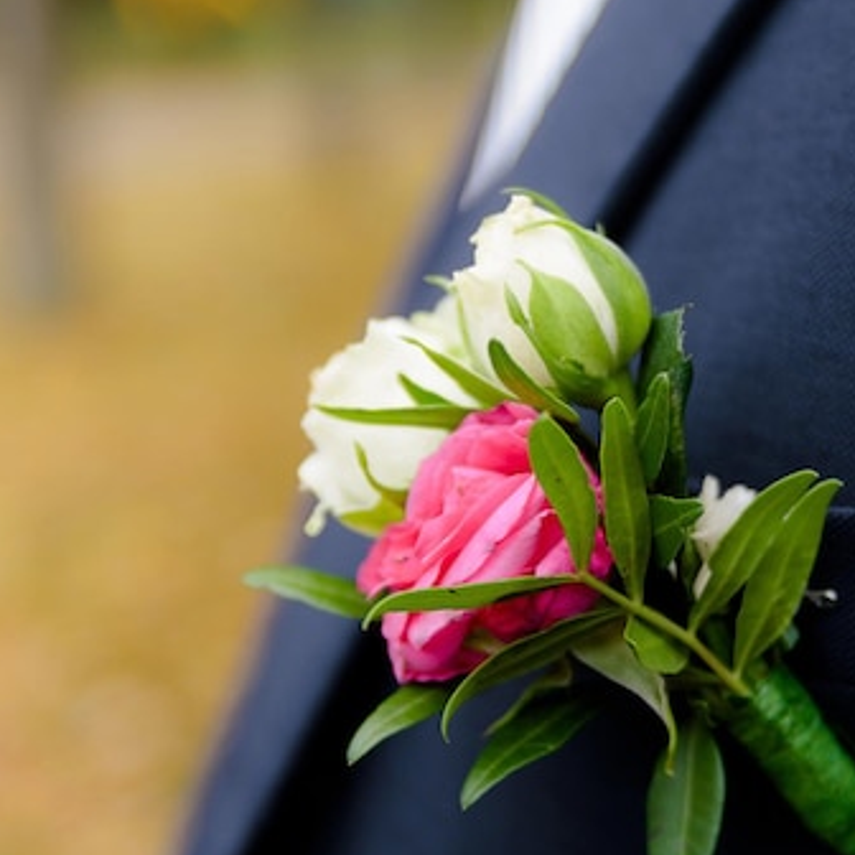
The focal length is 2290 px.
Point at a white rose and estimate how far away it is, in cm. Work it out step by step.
Pixel: (365, 446)
Endpoints: (316, 533), (446, 298)
Span in the image = sqrt((446 - 316)^2 + (533 - 298)^2) = 269 px
Actual span: about 3.7 cm
Depth = focal length * actual span / span in the image = 2290 * 3.7 / 269 = 31.5 cm
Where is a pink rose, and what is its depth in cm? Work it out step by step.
Pixel: (474, 545)
Endpoints: (428, 680), (522, 405)
Span in the image = sqrt((522 - 428)^2 + (680 - 405)^2) = 291 px
Actual span: about 3.7 cm
Depth = focal length * actual span / span in the image = 2290 * 3.7 / 291 = 29.1 cm
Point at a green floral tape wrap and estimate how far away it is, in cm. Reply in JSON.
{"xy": [820, 774], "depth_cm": 30.7}
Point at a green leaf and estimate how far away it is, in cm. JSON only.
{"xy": [685, 830], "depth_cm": 30.2}
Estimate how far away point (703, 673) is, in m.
0.31
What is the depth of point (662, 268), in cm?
35.0
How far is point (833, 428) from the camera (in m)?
0.32
